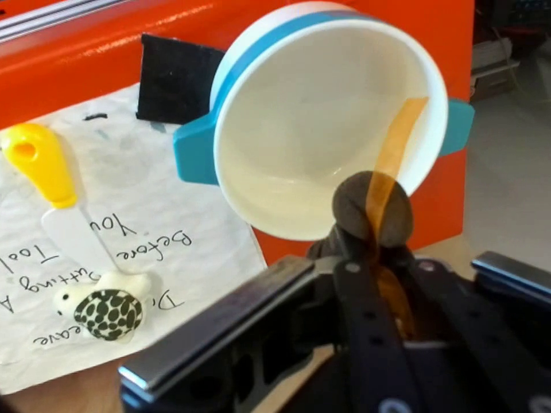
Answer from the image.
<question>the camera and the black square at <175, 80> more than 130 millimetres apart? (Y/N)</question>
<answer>Y.</answer>
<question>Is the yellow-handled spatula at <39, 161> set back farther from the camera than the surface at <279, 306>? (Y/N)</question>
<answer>Y.</answer>
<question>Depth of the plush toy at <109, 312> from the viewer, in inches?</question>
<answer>11.5</answer>
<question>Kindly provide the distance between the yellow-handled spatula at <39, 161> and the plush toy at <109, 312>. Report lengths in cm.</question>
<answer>11.2</answer>
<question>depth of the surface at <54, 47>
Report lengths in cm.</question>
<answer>22.4</answer>
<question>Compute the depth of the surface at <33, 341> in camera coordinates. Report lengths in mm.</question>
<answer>335</answer>
